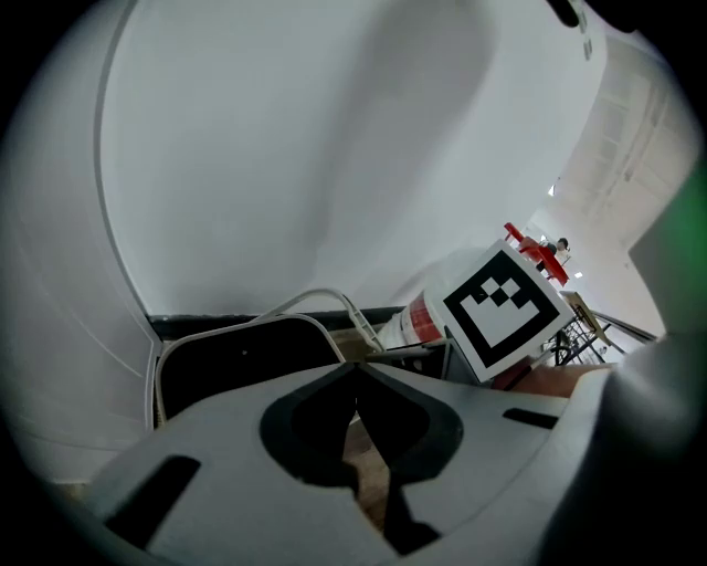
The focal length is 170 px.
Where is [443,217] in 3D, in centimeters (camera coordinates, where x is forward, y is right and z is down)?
(33.1, 20.1, -14.7)

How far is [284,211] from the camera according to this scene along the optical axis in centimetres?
20.6

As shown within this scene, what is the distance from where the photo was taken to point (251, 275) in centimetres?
25.8

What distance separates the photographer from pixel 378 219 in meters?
0.277

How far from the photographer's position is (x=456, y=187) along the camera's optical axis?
0.279 meters

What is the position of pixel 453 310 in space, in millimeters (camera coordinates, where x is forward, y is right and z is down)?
(105, 70, 19)

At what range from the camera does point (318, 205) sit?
21.9 centimetres

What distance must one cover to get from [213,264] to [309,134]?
0.226 metres

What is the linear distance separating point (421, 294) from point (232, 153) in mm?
469

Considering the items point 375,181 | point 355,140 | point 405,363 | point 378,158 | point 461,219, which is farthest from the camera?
point 461,219

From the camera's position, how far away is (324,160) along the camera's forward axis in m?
0.177

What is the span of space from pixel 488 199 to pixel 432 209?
0.209 meters

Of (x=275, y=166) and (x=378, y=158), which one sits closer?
(x=275, y=166)

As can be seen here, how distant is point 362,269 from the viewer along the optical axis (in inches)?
14.23

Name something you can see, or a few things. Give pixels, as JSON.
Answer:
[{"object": "container", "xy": [222, 370]}]

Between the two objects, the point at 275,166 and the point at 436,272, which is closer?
the point at 275,166

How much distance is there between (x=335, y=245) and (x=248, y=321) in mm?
254

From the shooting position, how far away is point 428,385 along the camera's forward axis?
7.3 cm
